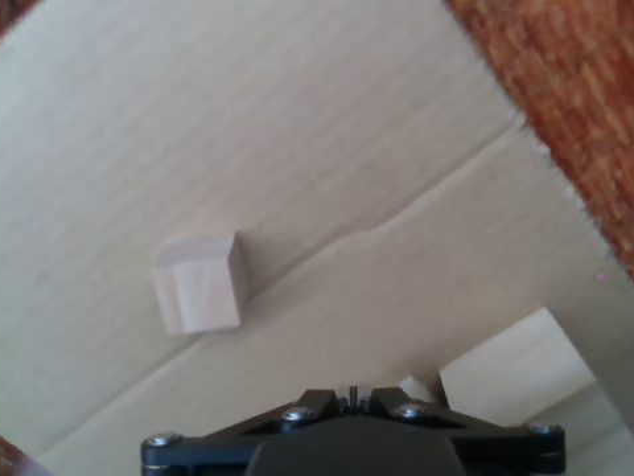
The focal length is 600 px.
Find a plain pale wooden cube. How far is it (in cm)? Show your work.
Pixel: (197, 270)
Opposite edges: (193, 238), (206, 330)
Apparent span = √((206 - 193)² + (330 - 238)²) = 93 px
True span ≈ 3.9 cm
Distance from the camera = focal length × true span / apparent span = 600 × 3.9 / 93 = 25.2 cm
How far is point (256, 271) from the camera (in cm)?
26.9
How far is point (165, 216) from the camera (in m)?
0.256
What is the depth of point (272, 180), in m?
0.253
